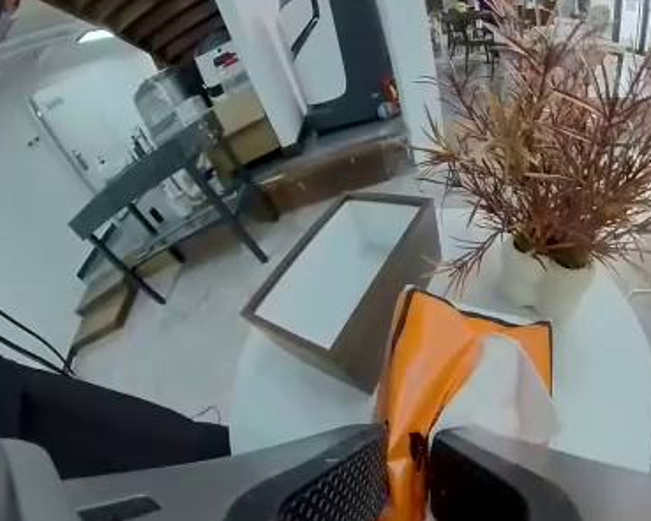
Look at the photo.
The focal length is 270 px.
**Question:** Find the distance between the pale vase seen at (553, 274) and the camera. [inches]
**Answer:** about 6.7 in

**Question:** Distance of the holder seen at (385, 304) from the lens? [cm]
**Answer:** about 23.8 cm

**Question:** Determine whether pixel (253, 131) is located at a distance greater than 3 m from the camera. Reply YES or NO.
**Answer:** NO

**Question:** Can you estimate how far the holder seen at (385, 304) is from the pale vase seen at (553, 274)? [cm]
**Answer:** about 15.4 cm

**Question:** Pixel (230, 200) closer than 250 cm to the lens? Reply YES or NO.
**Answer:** YES

